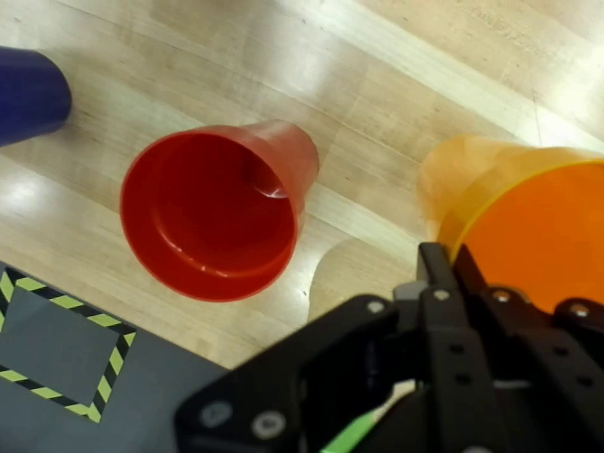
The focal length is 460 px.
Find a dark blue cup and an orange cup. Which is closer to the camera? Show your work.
Dark blue cup: pixel (15, 90), depth ≈ 30.3 cm
Orange cup: pixel (574, 225), depth ≈ 21.0 cm
Depths: 21.0 < 30.3
Answer: orange cup
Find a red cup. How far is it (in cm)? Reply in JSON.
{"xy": [219, 180], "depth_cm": 32.9}
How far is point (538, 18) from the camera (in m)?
0.324
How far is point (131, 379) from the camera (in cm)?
163.7
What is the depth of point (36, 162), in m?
0.383
